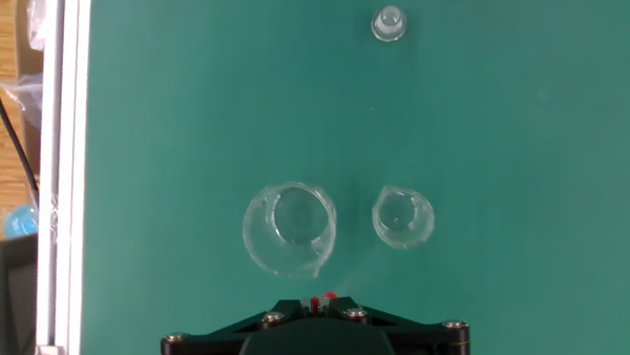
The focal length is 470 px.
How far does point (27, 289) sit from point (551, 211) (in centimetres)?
71.1

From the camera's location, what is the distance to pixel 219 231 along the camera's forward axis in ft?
1.828

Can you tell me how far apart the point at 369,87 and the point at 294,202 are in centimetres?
15.6

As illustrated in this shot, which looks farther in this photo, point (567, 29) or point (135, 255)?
point (135, 255)

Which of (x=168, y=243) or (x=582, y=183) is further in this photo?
(x=168, y=243)

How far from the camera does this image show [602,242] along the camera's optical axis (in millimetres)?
517

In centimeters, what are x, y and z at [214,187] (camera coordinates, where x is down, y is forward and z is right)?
(1.2, 55.6, -11.7)

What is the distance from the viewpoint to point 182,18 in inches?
21.78

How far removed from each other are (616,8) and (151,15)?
0.516 metres

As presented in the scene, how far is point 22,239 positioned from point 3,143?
99.9 centimetres

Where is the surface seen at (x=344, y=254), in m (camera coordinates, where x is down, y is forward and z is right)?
(0.089, 0.544, 0.035)

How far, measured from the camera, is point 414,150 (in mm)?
533

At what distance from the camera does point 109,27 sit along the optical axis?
0.561 metres

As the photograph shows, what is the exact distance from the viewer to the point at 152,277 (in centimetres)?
56.7

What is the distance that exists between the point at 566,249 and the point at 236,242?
14.59 inches

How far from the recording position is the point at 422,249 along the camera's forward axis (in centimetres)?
53.6

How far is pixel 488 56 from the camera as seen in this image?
20.59 inches

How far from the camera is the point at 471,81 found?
52.5 centimetres

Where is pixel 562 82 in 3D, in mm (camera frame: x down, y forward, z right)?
(-103, 516, 269)

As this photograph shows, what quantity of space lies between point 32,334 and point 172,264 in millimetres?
221
